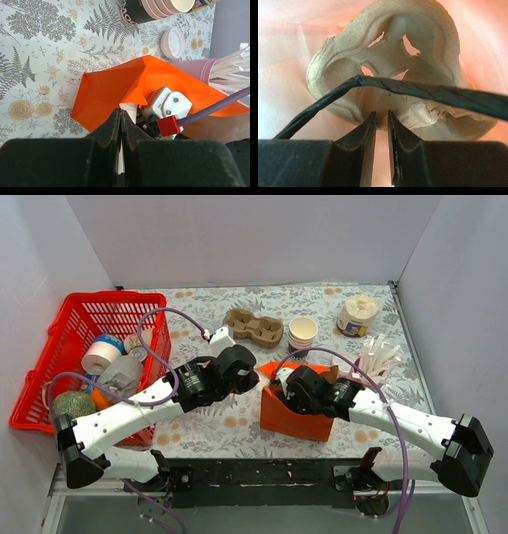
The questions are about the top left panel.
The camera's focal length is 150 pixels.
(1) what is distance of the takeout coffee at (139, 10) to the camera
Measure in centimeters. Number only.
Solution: 32.4
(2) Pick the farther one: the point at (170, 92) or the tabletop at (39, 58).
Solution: tabletop at (39, 58)
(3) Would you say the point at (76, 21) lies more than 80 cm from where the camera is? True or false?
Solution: False.
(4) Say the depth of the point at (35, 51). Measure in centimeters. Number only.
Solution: 29.4
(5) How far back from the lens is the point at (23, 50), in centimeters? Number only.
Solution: 28.4
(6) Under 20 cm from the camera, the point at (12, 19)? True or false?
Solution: False.
